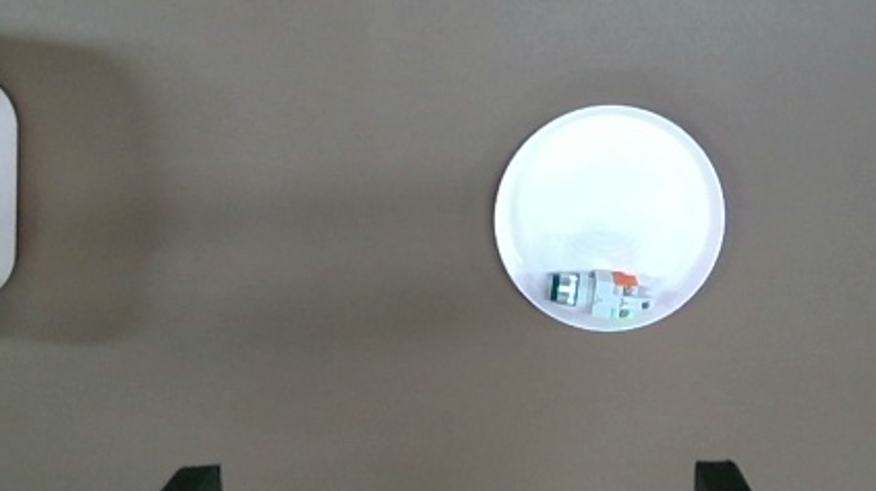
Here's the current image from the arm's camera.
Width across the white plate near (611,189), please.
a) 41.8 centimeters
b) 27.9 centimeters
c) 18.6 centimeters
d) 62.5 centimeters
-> c
